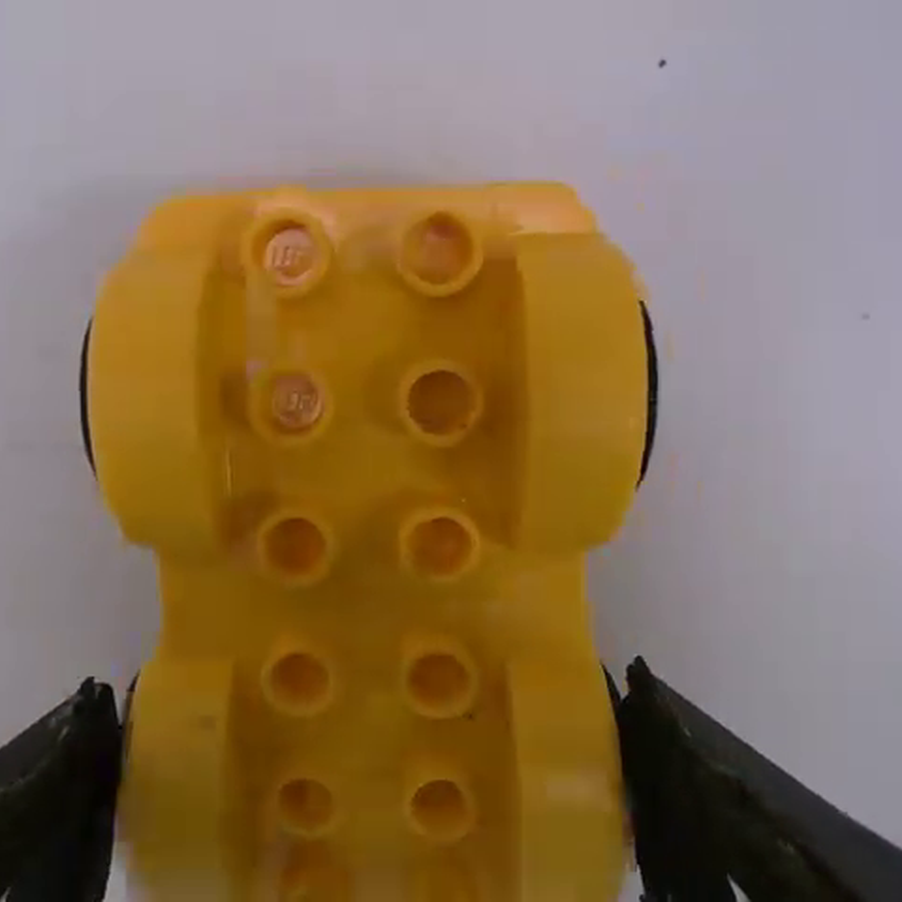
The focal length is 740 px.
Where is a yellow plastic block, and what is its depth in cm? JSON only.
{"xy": [367, 399], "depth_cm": 7.9}
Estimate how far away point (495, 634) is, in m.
0.085
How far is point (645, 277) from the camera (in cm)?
9.8
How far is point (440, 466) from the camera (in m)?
0.080
